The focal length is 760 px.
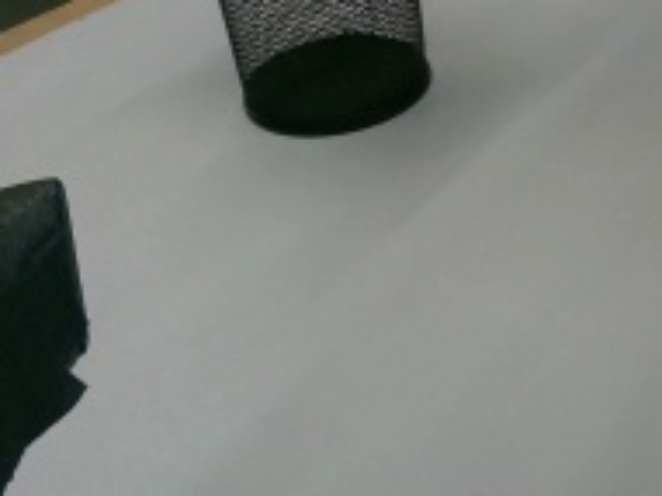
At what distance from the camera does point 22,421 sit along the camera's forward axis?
8.2cm

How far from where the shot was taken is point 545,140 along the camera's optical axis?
27.7cm

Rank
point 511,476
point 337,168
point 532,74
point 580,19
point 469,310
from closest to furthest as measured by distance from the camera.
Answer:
point 511,476 < point 469,310 < point 337,168 < point 532,74 < point 580,19

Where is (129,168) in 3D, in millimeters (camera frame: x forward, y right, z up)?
(315, -82, 33)

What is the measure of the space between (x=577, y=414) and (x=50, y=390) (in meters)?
0.133

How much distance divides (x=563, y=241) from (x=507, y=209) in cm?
2.4

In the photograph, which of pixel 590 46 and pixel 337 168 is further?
pixel 590 46

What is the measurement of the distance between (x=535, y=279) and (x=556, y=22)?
183 mm

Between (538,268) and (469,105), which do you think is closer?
(538,268)

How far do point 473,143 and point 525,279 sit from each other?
7.9 cm

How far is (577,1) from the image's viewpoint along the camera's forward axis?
1.203ft

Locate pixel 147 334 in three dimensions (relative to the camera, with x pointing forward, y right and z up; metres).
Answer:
(0.232, -0.055, -0.026)

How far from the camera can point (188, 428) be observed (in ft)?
0.656

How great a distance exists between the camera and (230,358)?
21.8cm

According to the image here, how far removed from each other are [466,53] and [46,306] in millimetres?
290

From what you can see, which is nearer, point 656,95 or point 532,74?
point 656,95

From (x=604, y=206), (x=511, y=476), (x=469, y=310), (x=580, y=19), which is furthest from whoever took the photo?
(x=580, y=19)

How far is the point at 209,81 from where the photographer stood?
369 millimetres

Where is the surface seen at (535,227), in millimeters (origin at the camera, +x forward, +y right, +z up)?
(239, 66, 7)

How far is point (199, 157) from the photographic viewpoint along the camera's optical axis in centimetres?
31.2

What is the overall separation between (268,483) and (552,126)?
0.176 meters

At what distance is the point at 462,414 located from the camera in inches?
7.37

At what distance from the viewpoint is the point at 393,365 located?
204mm
